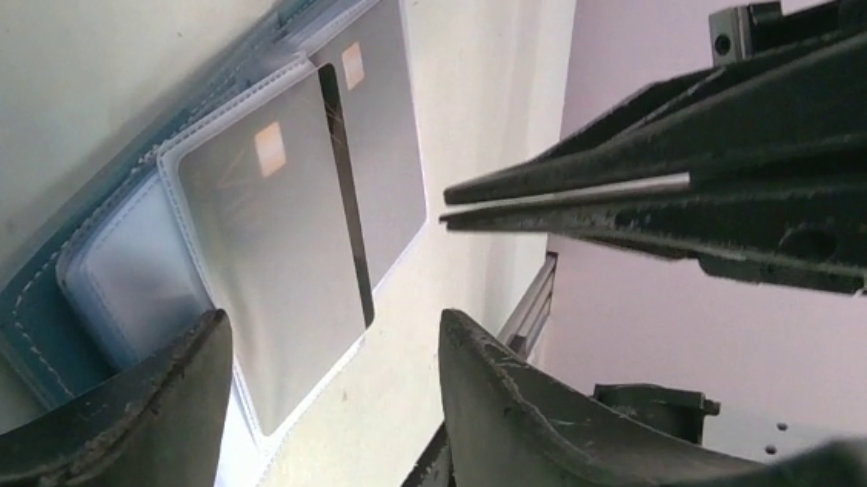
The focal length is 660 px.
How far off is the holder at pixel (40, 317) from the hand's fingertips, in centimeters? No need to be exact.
That's about 6 centimeters.
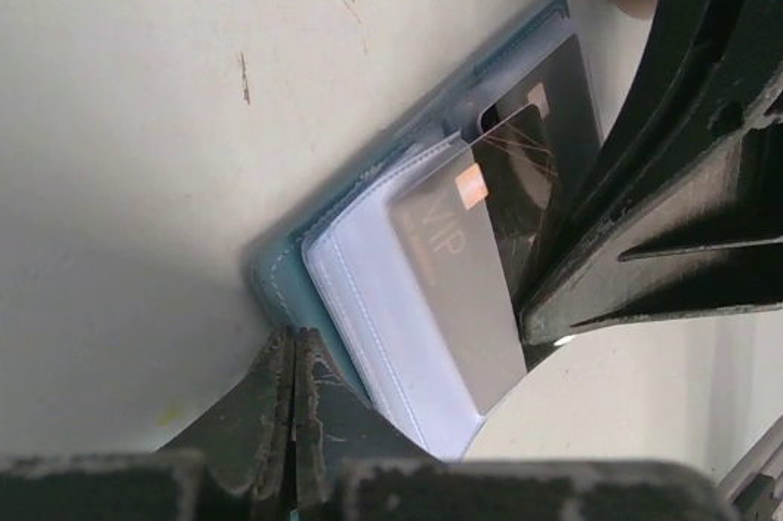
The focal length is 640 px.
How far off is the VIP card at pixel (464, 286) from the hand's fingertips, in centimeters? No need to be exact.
That's about 6 centimeters.
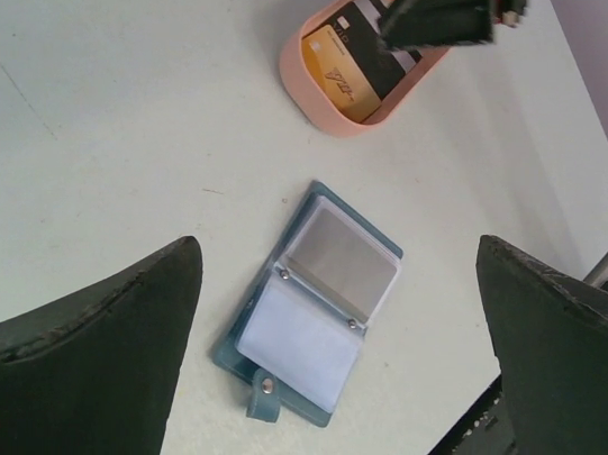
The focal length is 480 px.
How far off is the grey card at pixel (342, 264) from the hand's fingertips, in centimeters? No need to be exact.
That's about 24 centimeters.
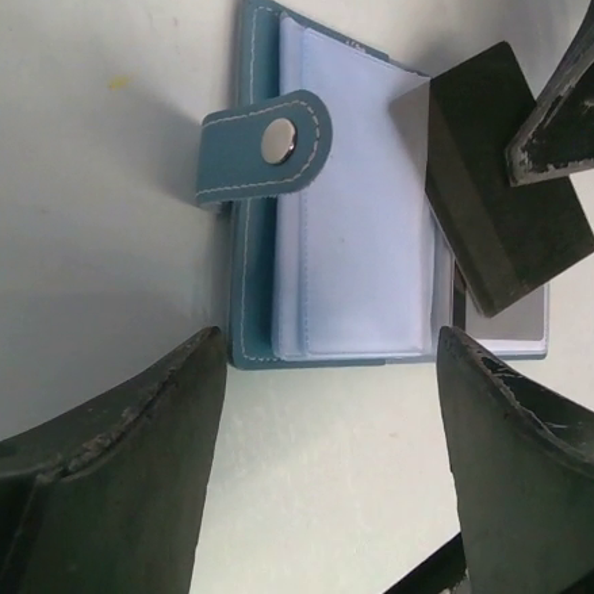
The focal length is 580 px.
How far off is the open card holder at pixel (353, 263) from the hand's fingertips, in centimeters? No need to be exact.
That's about 3 centimeters.
